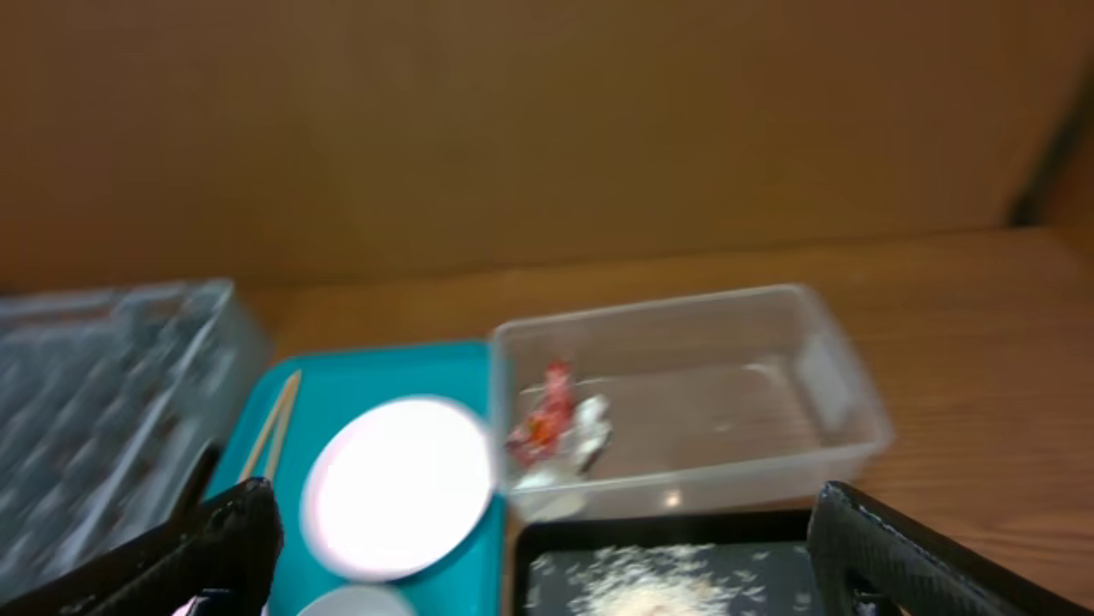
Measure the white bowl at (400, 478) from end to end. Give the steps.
Physical span ≈ 18.9 cm
Edge pixels: (323, 564), (471, 415)
Apparent span = √((471 - 323)² + (564 - 415)²) = 210 px
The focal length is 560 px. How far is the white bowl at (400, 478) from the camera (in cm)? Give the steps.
Depth = focal length × physical span / apparent span = 560 × 18.9 / 210 = 50.4 cm
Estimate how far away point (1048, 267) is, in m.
0.644
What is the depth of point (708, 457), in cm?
53.2
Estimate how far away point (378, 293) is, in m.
0.774
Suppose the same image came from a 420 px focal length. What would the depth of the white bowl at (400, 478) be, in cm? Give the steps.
Depth = focal length × physical span / apparent span = 420 × 18.9 / 210 = 37.8 cm
